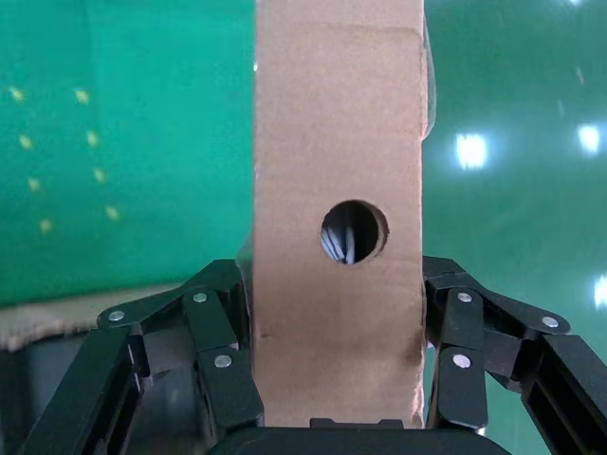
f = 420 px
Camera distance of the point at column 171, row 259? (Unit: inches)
The z-distance from the camera to the point at column 171, row 259 is 22.6 in.
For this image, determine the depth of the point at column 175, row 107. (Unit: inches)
The range from the camera to the point at column 175, row 107 is 23.1 in.
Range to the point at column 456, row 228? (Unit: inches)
The camera's distance to the point at column 456, row 228 comes out to 28.0 in.
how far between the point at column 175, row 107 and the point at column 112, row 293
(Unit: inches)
Going straight from the point at column 175, row 107 to the point at column 112, row 293 covers 10.6 in.
